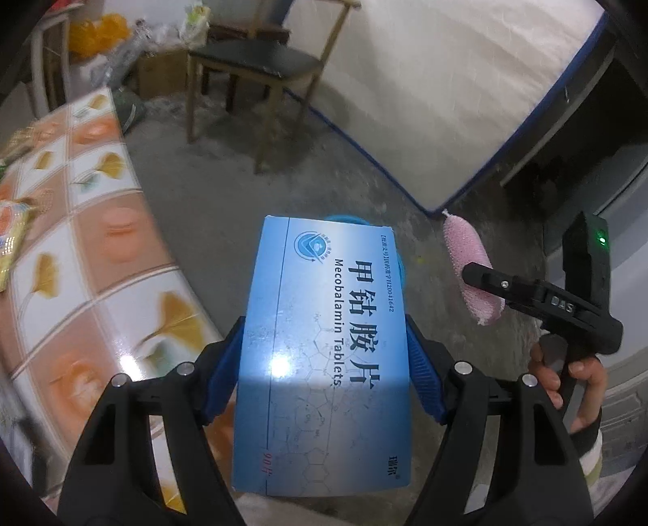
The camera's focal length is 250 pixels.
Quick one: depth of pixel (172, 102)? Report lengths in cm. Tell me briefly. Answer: Pixel (172, 102) sits 95.4 centimetres from the camera.
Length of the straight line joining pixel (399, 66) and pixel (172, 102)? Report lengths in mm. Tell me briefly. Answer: Going straight from pixel (399, 66) to pixel (172, 102) covers 1165 millimetres.
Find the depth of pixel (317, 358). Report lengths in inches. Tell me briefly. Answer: From the lens, pixel (317, 358) is about 3.6 inches away.
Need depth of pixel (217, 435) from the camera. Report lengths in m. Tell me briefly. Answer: The range from the camera to pixel (217, 435) is 0.115 metres.
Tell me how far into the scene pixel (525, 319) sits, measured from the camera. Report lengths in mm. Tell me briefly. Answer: Along the camera's viewing axis, pixel (525, 319) is 1056 millimetres out.
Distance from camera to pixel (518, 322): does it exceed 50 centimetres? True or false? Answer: true
